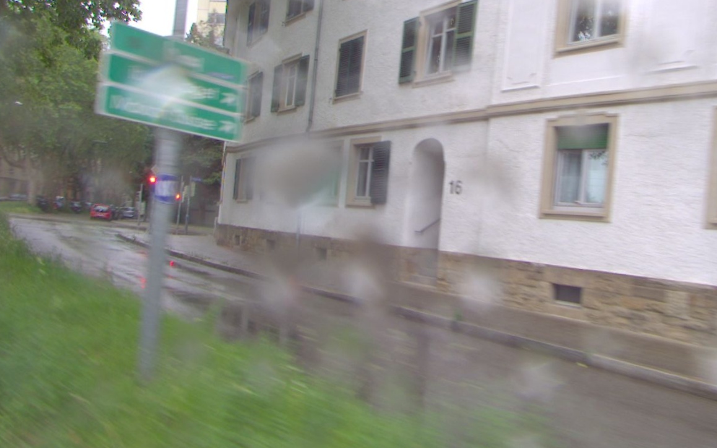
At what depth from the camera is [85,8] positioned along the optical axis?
4.14 m

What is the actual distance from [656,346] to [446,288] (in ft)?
18.4

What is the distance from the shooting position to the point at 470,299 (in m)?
11.9

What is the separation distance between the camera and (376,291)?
1239 cm

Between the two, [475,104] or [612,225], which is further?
[475,104]

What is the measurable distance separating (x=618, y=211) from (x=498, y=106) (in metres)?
3.52

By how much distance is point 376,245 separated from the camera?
15.6 metres

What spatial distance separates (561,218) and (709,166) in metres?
2.75

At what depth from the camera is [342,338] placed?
16.6 metres

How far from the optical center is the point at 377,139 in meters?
16.0

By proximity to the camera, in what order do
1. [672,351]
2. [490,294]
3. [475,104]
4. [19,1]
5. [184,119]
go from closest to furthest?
[19,1] < [184,119] < [672,351] < [490,294] < [475,104]

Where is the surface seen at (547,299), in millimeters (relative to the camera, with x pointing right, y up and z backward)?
(3499, -1348, -10925)

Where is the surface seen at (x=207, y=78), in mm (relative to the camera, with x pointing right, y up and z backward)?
(-1065, 1000, -4585)

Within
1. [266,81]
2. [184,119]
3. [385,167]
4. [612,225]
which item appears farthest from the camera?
[266,81]

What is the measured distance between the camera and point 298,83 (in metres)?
20.0

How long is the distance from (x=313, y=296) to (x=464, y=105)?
5.27 metres

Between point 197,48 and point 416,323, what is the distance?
19.7 feet

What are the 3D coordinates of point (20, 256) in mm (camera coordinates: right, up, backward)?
(-5024, -476, -9861)

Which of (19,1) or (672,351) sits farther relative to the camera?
(672,351)

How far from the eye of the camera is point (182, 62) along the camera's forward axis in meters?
4.48

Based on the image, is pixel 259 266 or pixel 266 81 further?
pixel 266 81

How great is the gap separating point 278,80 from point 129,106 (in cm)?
1759

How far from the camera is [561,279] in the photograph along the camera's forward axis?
10.7 m
